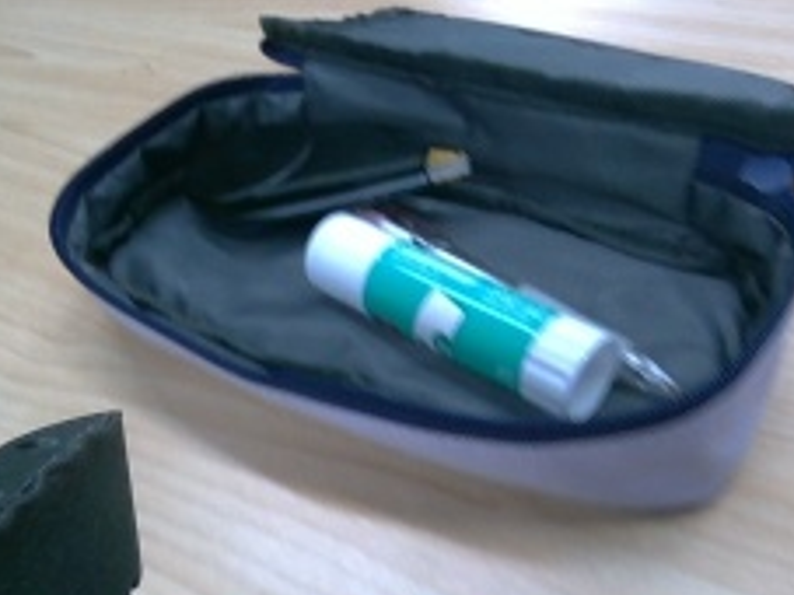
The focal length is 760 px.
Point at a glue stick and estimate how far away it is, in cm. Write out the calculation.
Location: (463, 316)
Edge pixels: (441, 350), (480, 272)
Size in pixels = √((480 - 441)² + (350 - 272)²) = 87 px
Real size ≈ 2.4 cm
Distance = focal length × real size / size in pixels = 760 × 2.4 / 87 = 21.0 cm
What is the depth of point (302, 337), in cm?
22.9
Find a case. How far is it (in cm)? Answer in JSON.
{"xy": [578, 470], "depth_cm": 17.7}
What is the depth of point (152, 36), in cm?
39.6
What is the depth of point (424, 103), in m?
0.26
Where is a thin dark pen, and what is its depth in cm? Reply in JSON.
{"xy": [351, 180], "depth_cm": 26.7}
